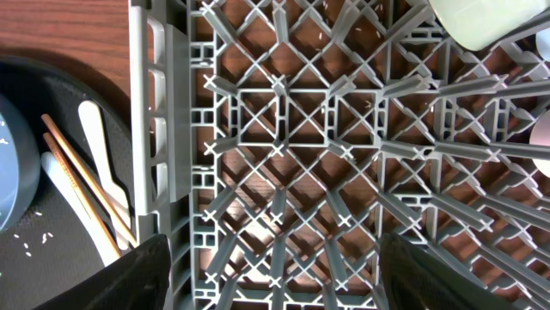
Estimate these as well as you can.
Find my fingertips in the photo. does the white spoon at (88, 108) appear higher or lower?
higher
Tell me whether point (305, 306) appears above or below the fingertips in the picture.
below
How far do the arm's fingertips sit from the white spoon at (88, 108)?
301 mm
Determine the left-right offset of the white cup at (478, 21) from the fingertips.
134 mm to the right
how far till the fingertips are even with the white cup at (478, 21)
130 mm
